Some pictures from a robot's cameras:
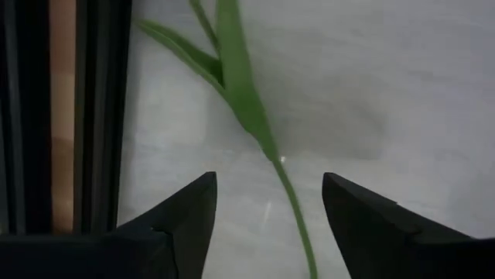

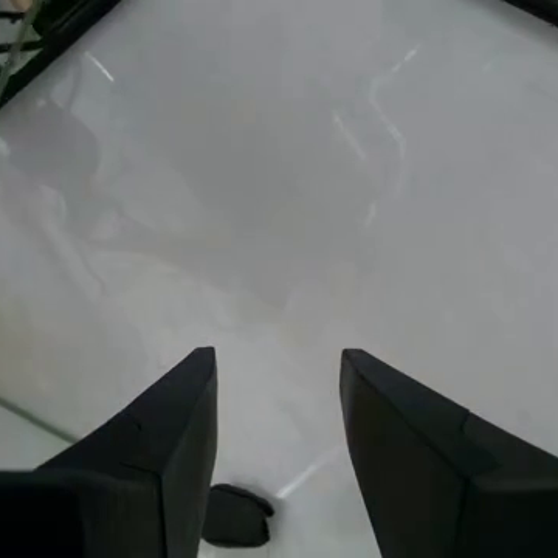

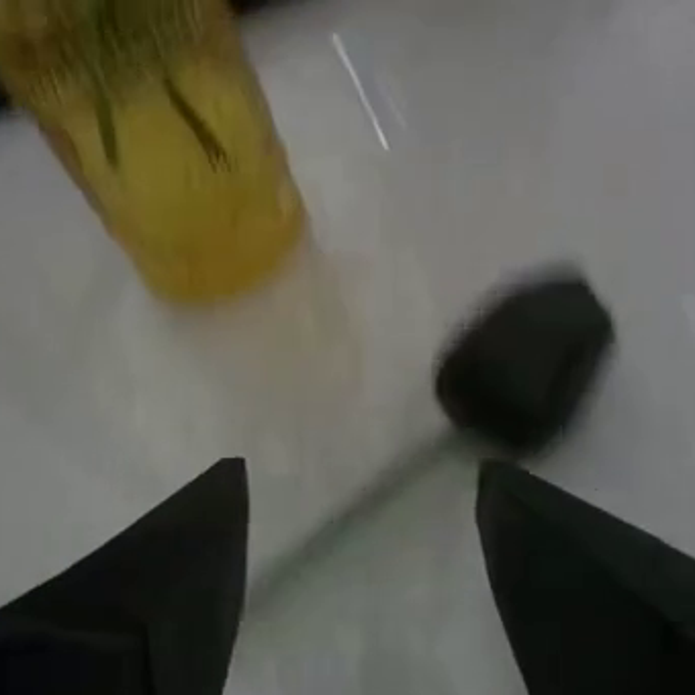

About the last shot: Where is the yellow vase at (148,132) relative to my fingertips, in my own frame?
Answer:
Should be 2 inches to the left, 2 inches up and 3 inches forward.
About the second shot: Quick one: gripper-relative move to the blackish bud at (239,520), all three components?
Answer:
0 inches to the left, 7 inches down and 5 inches forward in the hand's frame.
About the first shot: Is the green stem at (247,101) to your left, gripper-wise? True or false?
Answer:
True
